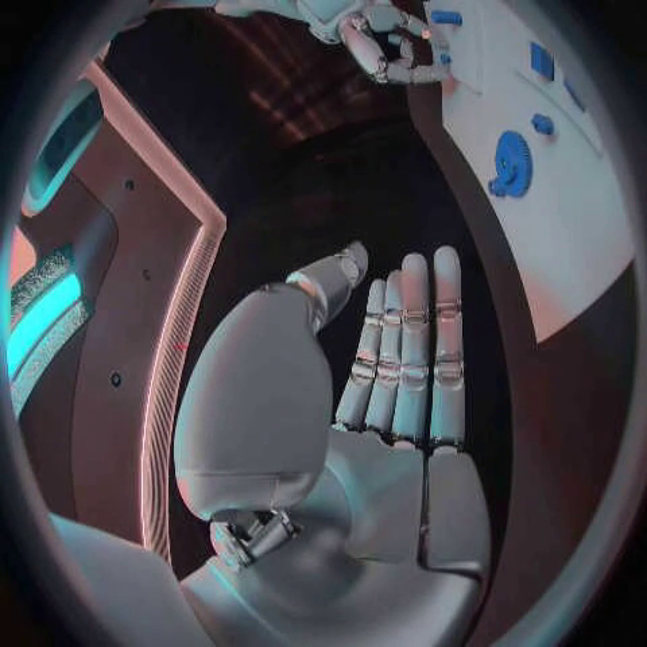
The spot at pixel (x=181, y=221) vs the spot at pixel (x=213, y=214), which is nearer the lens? I'd say the spot at pixel (x=181, y=221).
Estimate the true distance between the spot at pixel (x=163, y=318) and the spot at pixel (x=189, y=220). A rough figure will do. Around 63cm, point to point.
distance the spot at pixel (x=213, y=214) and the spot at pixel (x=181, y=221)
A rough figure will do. I'd say 27cm.
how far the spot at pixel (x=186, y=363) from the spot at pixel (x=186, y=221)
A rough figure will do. Best guess: 85cm.
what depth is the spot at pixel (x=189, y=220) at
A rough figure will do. 109cm or so.
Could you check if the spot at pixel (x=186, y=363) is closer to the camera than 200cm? Yes
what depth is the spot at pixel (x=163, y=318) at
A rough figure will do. The depth is 96cm.
